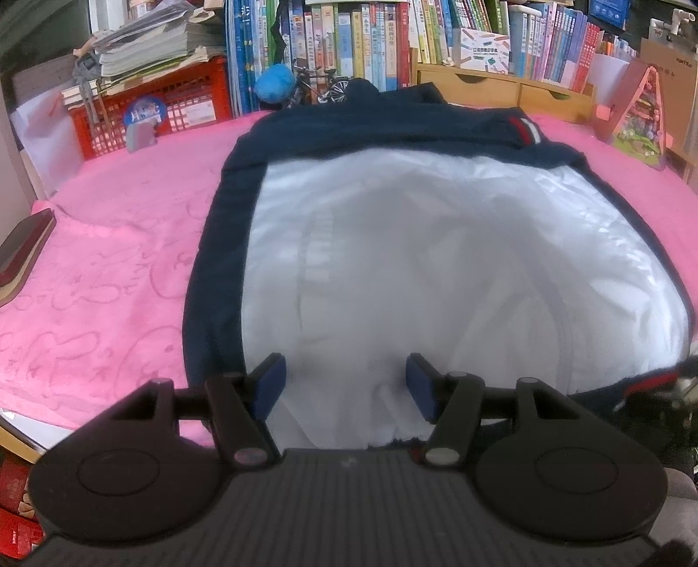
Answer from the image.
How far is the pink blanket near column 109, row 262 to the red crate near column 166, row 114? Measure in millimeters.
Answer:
about 424mm
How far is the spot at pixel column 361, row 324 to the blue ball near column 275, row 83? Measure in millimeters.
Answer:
about 496mm
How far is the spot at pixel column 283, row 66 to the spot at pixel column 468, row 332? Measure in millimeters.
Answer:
about 545mm
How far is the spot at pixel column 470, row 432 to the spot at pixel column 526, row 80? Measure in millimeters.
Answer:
about 759mm
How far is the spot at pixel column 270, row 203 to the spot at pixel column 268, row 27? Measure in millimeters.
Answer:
about 438mm
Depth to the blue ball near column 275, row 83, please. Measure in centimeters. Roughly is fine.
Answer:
about 48cm
